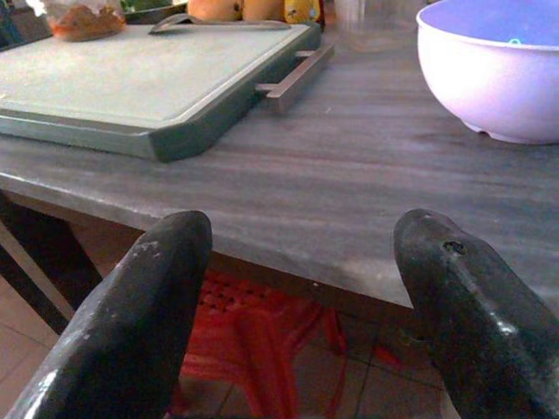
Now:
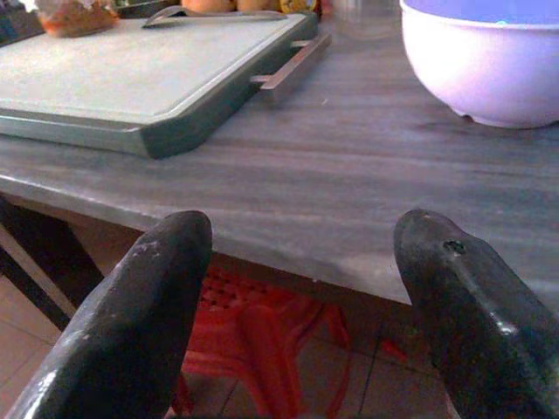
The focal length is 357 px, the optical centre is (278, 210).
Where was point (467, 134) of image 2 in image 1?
[466, 146]
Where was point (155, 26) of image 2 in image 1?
[161, 33]
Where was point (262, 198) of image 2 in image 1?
[267, 203]
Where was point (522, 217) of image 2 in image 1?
[518, 226]
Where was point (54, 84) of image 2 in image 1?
[62, 87]
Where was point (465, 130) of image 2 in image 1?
[463, 142]
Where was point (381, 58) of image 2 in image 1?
[383, 69]
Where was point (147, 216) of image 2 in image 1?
[155, 217]
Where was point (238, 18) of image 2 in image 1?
[242, 27]
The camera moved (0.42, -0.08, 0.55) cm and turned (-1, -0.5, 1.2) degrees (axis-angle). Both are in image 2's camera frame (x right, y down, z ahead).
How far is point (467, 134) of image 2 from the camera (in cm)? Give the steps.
In image 1: (466, 146)
Lens distortion: small
Corrected for the turn = (466, 146) rotated by (1, 0.5, -1.2) degrees = (469, 135)
Parallax in x = 469 - 467 = 2 px, too small to triangulate
Estimated depth ≈ 20.5 cm
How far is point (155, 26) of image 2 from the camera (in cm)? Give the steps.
In image 1: (161, 33)
Lens distortion: small
Corrected for the turn = (161, 33) rotated by (1, 0.5, -1.2) degrees = (160, 28)
Parallax in x = 160 - 155 = 5 px, too small to triangulate
Estimated depth ≈ 45.1 cm
